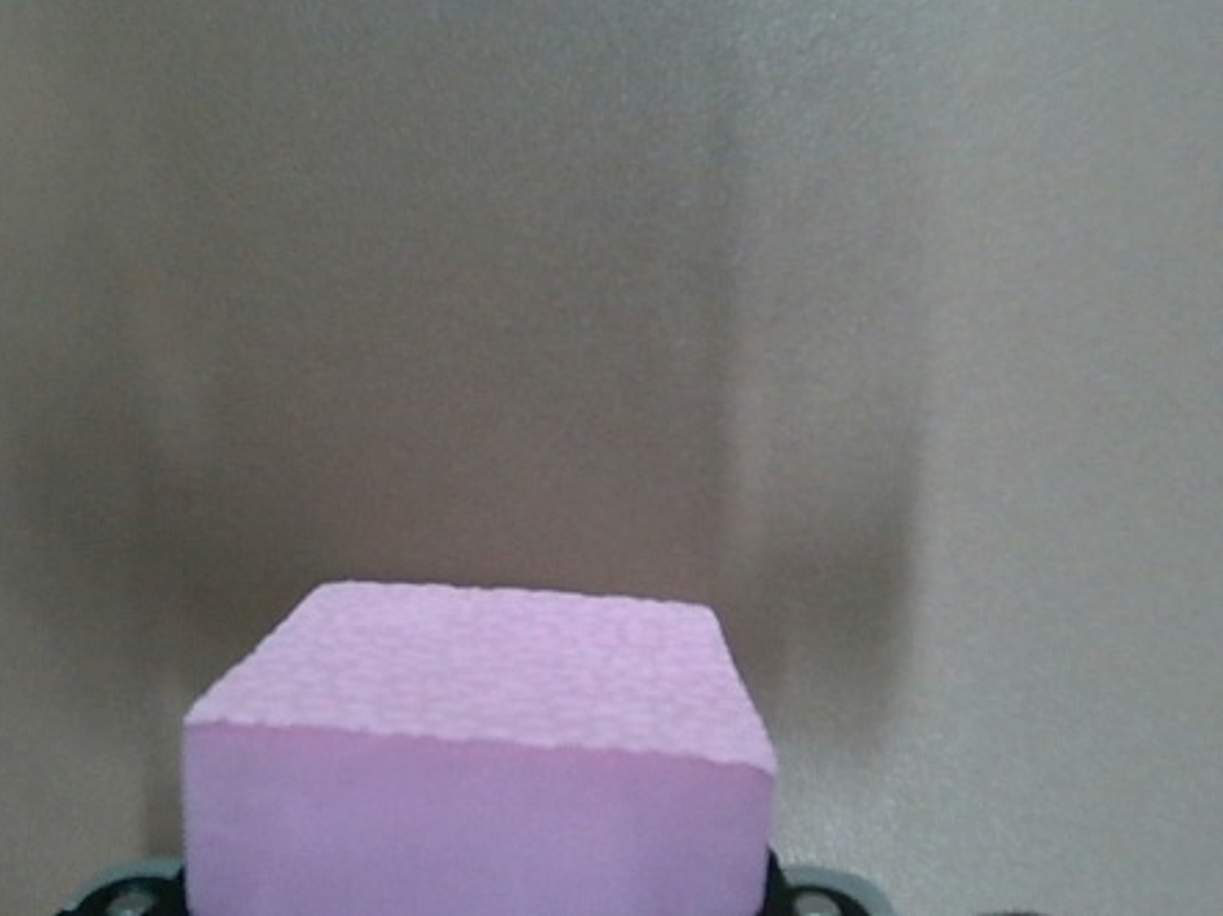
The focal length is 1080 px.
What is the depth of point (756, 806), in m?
0.11
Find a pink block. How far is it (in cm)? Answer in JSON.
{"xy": [477, 812], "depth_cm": 10.4}
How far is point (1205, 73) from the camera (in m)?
0.15
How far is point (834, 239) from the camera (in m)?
0.16
